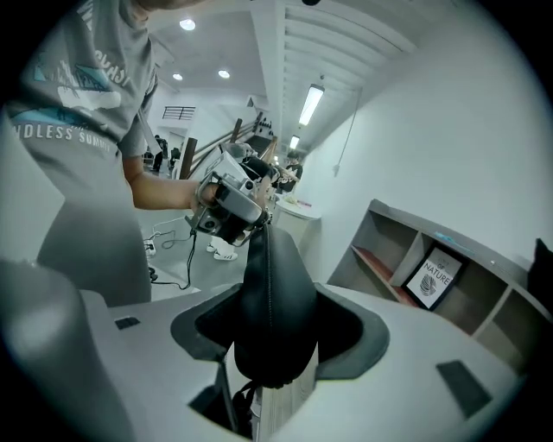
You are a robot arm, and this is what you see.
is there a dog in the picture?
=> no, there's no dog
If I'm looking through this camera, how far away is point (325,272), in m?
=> 1.04 m.
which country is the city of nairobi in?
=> kenya
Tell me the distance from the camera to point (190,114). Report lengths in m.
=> 3.36 m.
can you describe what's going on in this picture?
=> it's a fisheye view of a white room where someone in a grey t-shirt stands on the left by a handheld device, with a grey shelf unit on the right.
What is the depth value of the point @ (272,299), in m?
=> 0.08 m.
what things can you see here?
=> there's a person in a grey t-shirt, a handheld device, a shelf with a framed print, ceiling lights and a black gripper.
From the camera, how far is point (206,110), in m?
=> 2.37 m.
